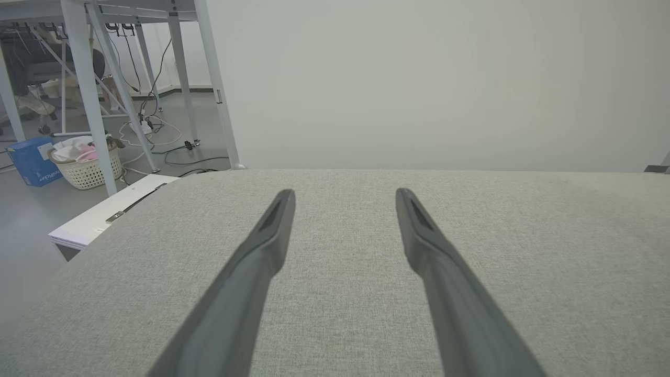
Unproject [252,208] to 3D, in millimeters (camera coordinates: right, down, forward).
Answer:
(-117, 41, 362)

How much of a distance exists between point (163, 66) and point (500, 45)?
297.8 cm

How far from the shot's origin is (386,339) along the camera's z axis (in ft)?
0.67

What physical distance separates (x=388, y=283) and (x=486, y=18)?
1.893 feet

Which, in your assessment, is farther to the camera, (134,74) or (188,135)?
(134,74)

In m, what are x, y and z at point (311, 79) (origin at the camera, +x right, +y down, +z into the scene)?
(-0.055, -0.243, 0.616)

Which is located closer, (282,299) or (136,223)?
(282,299)

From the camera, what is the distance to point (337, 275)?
258 millimetres

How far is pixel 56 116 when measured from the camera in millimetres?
1959

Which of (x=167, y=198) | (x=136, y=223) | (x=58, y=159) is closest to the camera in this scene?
(x=136, y=223)

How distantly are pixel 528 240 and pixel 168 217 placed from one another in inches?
18.45

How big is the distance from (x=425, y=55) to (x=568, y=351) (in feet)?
1.83

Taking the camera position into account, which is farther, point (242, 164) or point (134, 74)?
point (134, 74)

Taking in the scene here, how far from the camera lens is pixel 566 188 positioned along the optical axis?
40.3cm

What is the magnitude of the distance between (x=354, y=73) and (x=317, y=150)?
22.2 cm

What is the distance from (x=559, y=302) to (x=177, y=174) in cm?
145.3

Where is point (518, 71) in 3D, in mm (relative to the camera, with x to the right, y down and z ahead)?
(413, -243, 561)

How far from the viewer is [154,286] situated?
0.835 ft

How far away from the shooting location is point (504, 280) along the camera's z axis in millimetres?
245

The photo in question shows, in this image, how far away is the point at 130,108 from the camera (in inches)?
45.05

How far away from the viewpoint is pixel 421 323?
214mm

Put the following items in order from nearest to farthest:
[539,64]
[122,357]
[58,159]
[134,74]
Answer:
[122,357], [539,64], [58,159], [134,74]

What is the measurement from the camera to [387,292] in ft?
0.79
